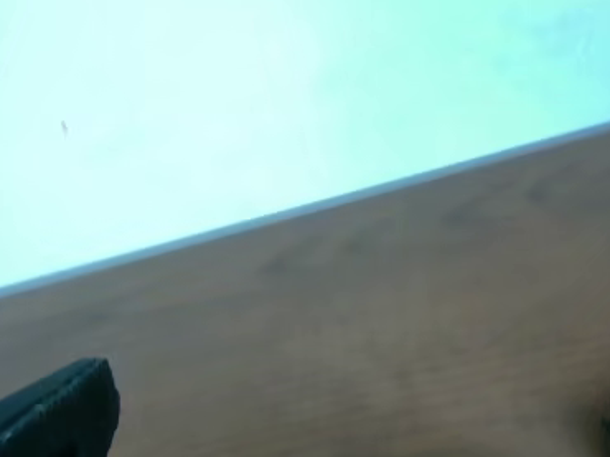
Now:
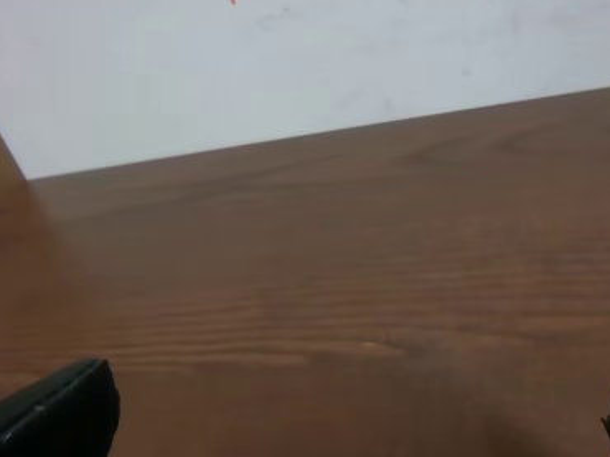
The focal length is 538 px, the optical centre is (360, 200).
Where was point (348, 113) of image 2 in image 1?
[203, 220]
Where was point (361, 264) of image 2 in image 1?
[236, 402]
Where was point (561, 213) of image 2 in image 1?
[408, 320]
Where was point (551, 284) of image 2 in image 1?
[406, 401]
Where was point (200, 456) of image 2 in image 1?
out of view
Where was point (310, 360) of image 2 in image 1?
out of view
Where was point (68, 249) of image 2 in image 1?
out of view
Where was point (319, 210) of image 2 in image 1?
[186, 340]
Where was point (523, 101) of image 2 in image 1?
[366, 191]
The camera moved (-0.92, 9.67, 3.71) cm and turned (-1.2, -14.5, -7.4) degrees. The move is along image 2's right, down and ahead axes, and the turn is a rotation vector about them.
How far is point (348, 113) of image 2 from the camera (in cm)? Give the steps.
Match in image 1: (203, 220)
Lens distortion: small
With the camera's turn undone = (203, 220) rotated by (1.2, 14.5, 7.4) degrees = (343, 197)
Disparity in y = 197 − 113 = 84 px
Pixels from centre = 197 − 200 = -3 px
Depth = (focal length × move down − pixels from centre × move ahead) / disparity = (538 × 9.67 − (-3) × 3.71) / 84 = (5202.46 − (-11.13)) / 84 = 5213.59 / 84 = 62.1 cm
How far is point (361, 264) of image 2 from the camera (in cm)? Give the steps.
Match in image 1: (236, 402)
Lens distortion: small
With the camera's turn undone = (236, 402) rotated by (1.2, 14.5, 7.4) degrees = (351, 375)
Disparity in y = 375 − 264 = 111 px
Pixels from centre = 375 − 200 = 175 px
Depth = (focal length × move down − pixels from centre × move ahead) / disparity = (538 × 9.67 − 175 × 3.71) / 111 = (5202.46 − 649.25) / 111 = 4553.21 / 111 = 41.0 cm
